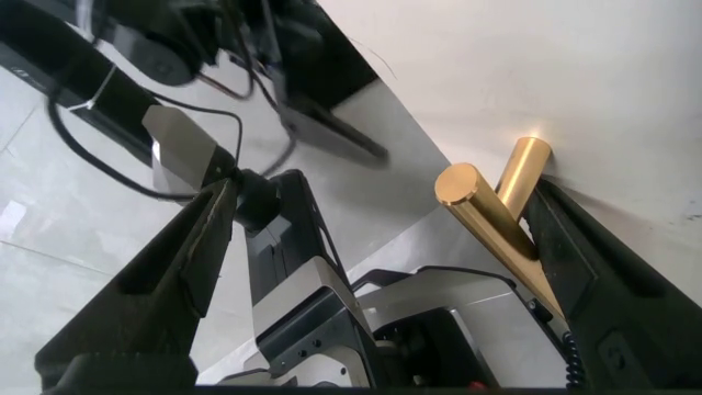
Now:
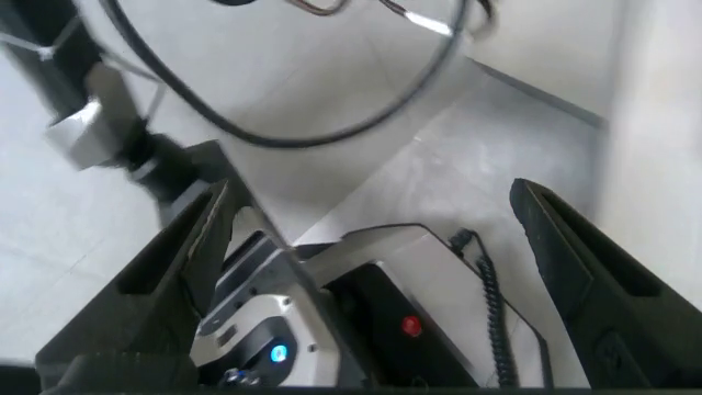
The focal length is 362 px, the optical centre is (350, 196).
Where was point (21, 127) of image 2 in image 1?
[136, 172]
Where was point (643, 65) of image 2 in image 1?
out of view
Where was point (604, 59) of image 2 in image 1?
out of view
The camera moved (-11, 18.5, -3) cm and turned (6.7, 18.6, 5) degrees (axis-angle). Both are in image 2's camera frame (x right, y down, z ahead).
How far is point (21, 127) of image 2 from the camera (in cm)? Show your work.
In image 1: (136, 172)
Lens distortion: small
Without the rotation = (136, 172) rotated by (-6.7, -18.6, -5) degrees = (-70, 245)
Parallax in y = 245 − 127 = 118 px
Pixels from centre = 245 − 196 = 49 px
Depth = (focal length × move down − pixels from centre × move ahead) / parallax = (362 × 18.5 − 49 × (-3)) / 118 = (6697 − (-147)) / 118 = 6844 / 118 = 58.0 cm
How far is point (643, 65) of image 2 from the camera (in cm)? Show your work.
In image 1: out of view, so can't triangulate
Estimated depth ≈ 52.9 cm
